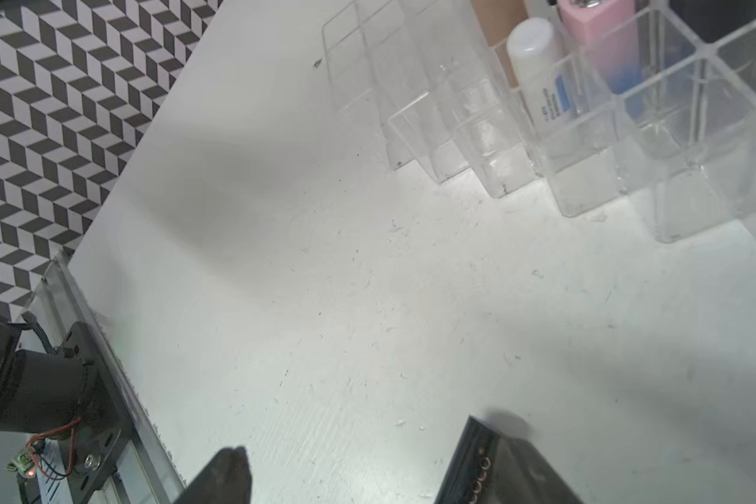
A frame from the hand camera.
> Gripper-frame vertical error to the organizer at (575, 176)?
Up 2.3 cm.
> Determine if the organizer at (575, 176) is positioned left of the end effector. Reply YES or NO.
NO.
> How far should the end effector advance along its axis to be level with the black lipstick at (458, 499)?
3.7 cm.
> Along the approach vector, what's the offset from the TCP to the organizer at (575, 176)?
12.4 cm.
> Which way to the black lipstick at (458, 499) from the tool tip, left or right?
Right.
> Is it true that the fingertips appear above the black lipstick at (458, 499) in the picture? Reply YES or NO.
YES.
